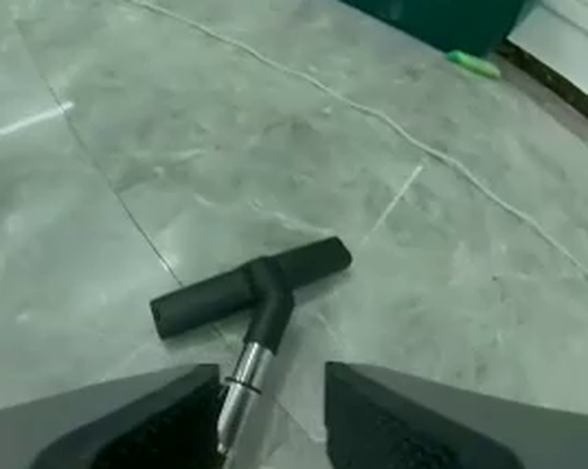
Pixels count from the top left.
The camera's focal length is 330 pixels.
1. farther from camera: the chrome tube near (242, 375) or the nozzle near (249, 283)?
I think the nozzle.
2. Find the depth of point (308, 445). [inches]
It's about 13.2 inches away.
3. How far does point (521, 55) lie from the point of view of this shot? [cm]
Roughly 133.6 centimeters from the viewpoint.
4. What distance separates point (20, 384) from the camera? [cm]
28.8 centimeters from the camera.
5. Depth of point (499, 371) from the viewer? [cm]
Estimated at 43.6 centimeters.
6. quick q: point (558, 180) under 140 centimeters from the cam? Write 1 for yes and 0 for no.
1
